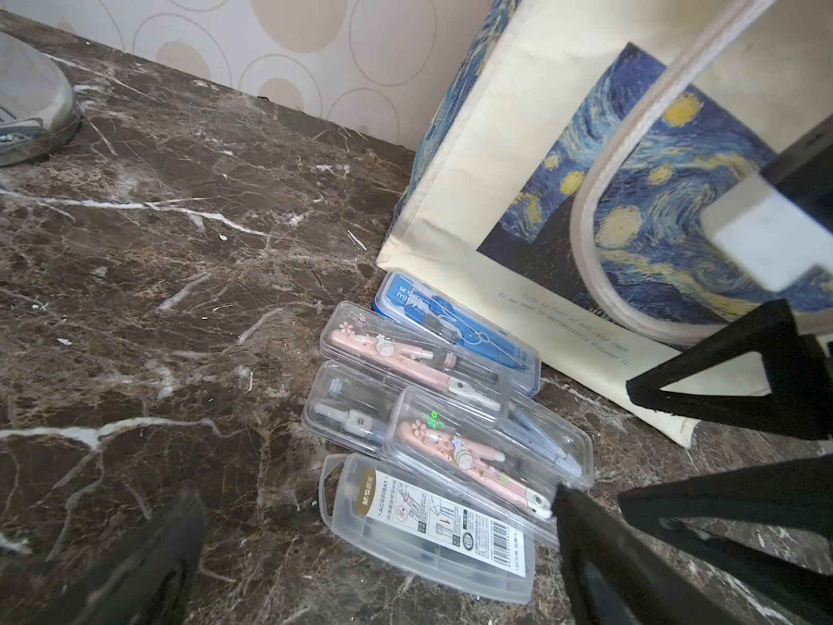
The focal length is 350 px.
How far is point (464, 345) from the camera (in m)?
0.296
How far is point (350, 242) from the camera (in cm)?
33.2
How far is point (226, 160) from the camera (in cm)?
32.8
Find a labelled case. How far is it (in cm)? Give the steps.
Location: (418, 307)
Endpoints: (381, 286), (539, 376)
Size in the image = √((539 − 381)² + (376 − 286)²) = 182 px
Actual size ≈ 15.8 cm
Depth = focal length × actual size ÷ size in the image = 350 × 15.8 ÷ 182 = 30.4 cm
